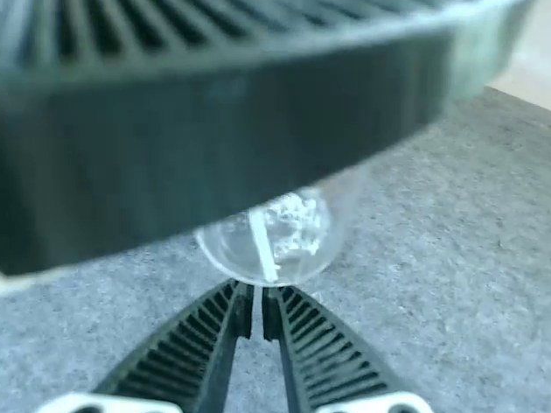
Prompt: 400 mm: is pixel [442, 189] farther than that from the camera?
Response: nope

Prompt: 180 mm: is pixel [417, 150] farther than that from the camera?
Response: yep

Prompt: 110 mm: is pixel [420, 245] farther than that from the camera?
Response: yep

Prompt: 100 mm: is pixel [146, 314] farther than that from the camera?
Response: yep

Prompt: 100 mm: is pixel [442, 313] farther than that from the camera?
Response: yep

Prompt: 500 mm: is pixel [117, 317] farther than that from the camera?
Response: nope

